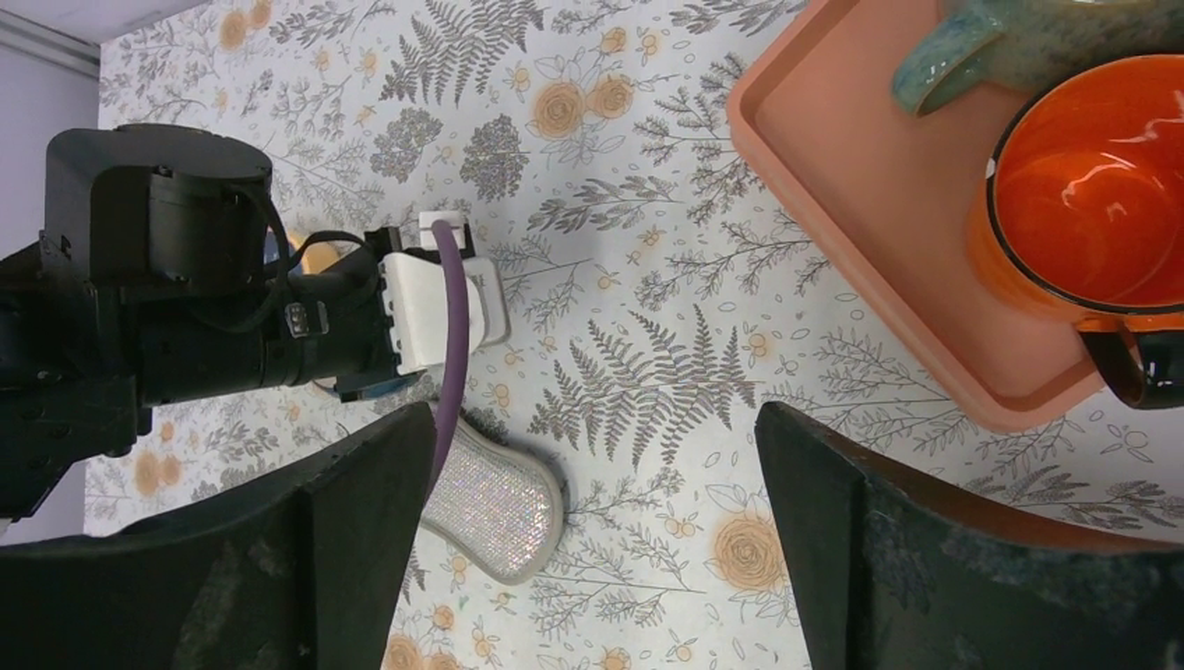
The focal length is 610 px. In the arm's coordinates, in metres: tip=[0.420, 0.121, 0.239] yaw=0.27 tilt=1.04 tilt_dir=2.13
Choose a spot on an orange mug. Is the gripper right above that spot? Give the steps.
Orange mug: pixel (1074, 240)
Spot straight below the gripper: (770, 407)
Gap right in the picture ≈ 0.145 m
Gap up in the picture ≈ 0.076 m
Picture right, in the arm's axes = (cos(yaw), sin(yaw)) = (cos(0.27), sin(0.27)) = (0.964, 0.267)
Picture up, in the arm's axes = (-sin(yaw), cos(yaw)) = (-0.267, 0.964)
Move = gap right × picture right + gap up × picture up = 0.145 × (0.964, 0.267) + 0.076 × (-0.267, 0.964) = (0.119, 0.112) m
Target = tip + move = (0.420, 0.121) + (0.119, 0.112) = (0.539, 0.233) m
Distance to move = √(0.119² + 0.112²) = 0.163 m
Lined up (within 0.02 m)? 0.163 ≥ 0.02, so no
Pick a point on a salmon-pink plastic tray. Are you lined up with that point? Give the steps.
Salmon-pink plastic tray: pixel (873, 173)
Spot straight below the gripper: (770, 407)
Gap right in the picture ≈ 0.062 m
Gap up in the picture ≈ 0.122 m
Picture right, in the arm's axes = (cos(yaw), sin(yaw)) = (cos(0.27), sin(0.27)) = (0.964, 0.267)
Picture up, in the arm's axes = (-sin(yaw), cos(yaw)) = (-0.267, 0.964)
Move = gap right × picture right + gap up × picture up = 0.062 × (0.964, 0.267) + 0.122 × (-0.267, 0.964) = (0.027, 0.134) m
Target = tip + move = (0.420, 0.121) + (0.027, 0.134) = (0.447, 0.255) m
Distance to move = √(0.027² + 0.134²) = 0.137 m
Lined up (within 0.02 m)? 0.137 ≥ 0.02, so no
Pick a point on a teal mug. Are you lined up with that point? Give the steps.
Teal mug: pixel (1012, 42)
Spot straight below the gripper: (770, 407)
Gap right in the picture ≈ 0.116 m
Gap up in the picture ≈ 0.145 m
Picture right, in the arm's axes = (cos(yaw), sin(yaw)) = (cos(0.27), sin(0.27)) = (0.964, 0.267)
Picture up, in the arm's axes = (-sin(yaw), cos(yaw)) = (-0.267, 0.964)
Move = gap right × picture right + gap up × picture up = 0.116 × (0.964, 0.267) + 0.145 × (-0.267, 0.964) = (0.073, 0.171) m
Target = tip + move = (0.420, 0.121) + (0.073, 0.171) = (0.493, 0.292) m
Distance to move = √(0.073² + 0.171²) = 0.186 m
Lined up (within 0.02 m)? 0.186 ≥ 0.02, so no
